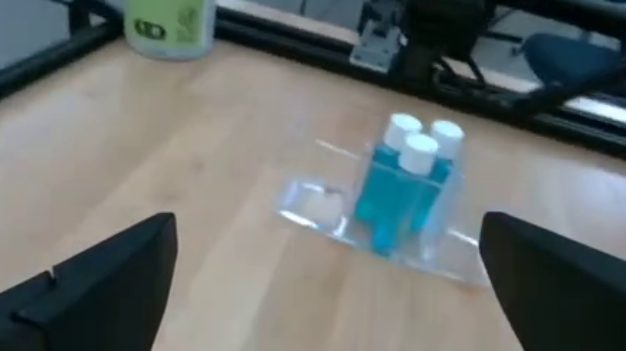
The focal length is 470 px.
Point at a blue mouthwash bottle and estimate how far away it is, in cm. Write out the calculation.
Location: (448, 134)
Edges: (430, 216), (450, 120)
Apparent span = sqrt((450 - 430)**2 + (216 - 120)**2) = 98 px
True span ~ 7.2 cm
Depth = focal length * true span / apparent span = 470 * 7.2 / 98 = 34.5 cm
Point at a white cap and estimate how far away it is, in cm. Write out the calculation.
Location: (419, 151)
Edges: (412, 171), (426, 135)
Apparent span = sqrt((426 - 412)**2 + (171 - 135)**2) = 39 px
True span ~ 2.6 cm
Depth = focal length * true span / apparent span = 470 * 2.6 / 39 = 31.3 cm
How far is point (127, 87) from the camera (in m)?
0.489
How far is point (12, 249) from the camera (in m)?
0.297
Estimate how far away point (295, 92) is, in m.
0.542
